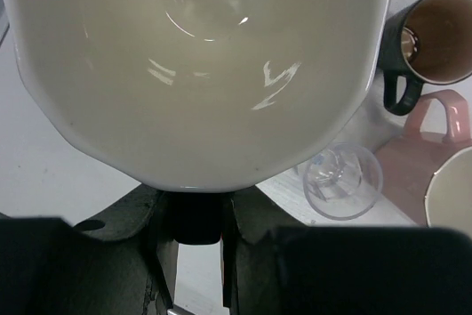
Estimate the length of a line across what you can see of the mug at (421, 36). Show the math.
True span ~ 6.7 cm
Edge pixels: (405, 8), (450, 83)
Span in pixels = sqrt((450 - 405)**2 + (83 - 8)**2) = 87 px
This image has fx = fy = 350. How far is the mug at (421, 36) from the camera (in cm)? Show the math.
Depth = focal length * true span / span in pixels = 350 * 6.7 / 87 = 27.0 cm
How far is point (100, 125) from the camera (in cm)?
8.9
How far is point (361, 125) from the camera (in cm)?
33.9
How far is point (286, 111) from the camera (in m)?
0.096
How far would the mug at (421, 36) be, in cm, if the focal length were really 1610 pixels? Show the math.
Depth = focal length * true span / span in pixels = 1610 * 6.7 / 87 = 124.0 cm
